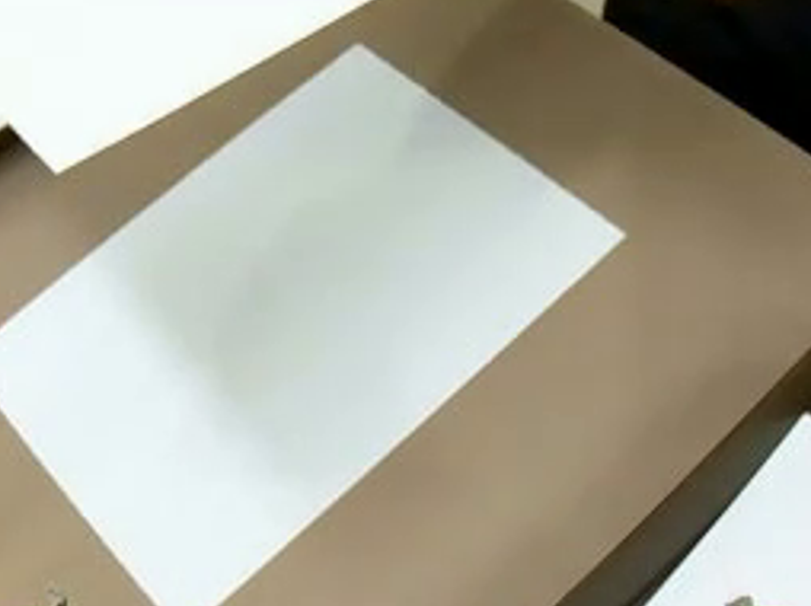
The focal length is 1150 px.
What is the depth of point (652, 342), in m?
0.546
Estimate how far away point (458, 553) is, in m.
0.507
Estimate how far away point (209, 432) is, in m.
0.559
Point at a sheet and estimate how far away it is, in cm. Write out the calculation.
Pixel: (308, 295)
Endpoints: (73, 499), (480, 135)
Size in pixels = sqrt((480 - 73)^2 + (499 - 135)^2) = 546 px
True size ≈ 29.0 cm
Distance from the camera = focal length * true size / size in pixels = 1150 * 29.0 / 546 = 61.1 cm
